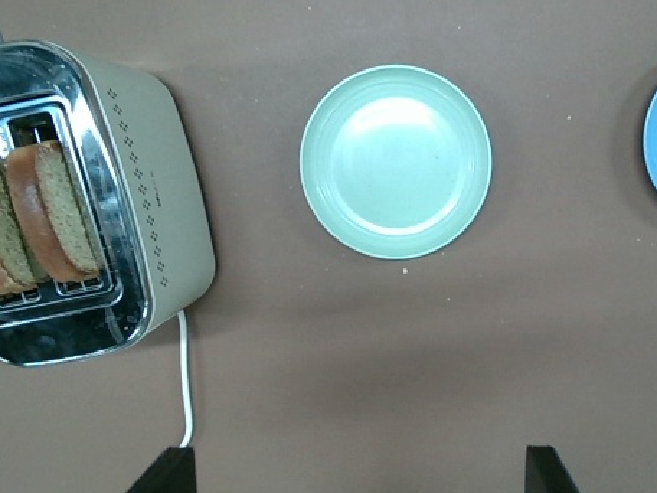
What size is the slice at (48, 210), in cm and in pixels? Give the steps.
Real span ≈ 10.0 cm
Opposite edges: (27, 145), (71, 279)
Span in pixels = √((71 − 27)² + (279 − 145)²) = 141 px
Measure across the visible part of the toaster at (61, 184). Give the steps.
Real span ≈ 24.4 cm
Opposite edges: (31, 41), (98, 354)
Span in pixels = √((98 − 31)² + (354 − 41)²) = 320 px
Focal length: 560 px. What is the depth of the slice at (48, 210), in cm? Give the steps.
Distance from the camera = focal length × real span ÷ span in pixels = 560 × 10.0 ÷ 141 = 39.7 cm
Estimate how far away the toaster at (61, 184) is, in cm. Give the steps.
Distance from the camera = focal length × real span ÷ span in pixels = 560 × 24.4 ÷ 320 = 42.7 cm
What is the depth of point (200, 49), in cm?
58.0
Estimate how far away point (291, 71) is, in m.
0.584
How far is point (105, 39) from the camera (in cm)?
57.9
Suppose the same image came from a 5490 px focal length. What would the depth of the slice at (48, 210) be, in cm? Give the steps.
Distance from the camera = focal length × real span ÷ span in pixels = 5490 × 10.0 ÷ 141 = 389.4 cm
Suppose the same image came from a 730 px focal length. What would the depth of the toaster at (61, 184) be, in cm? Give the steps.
Distance from the camera = focal length × real span ÷ span in pixels = 730 × 24.4 ÷ 320 = 55.7 cm
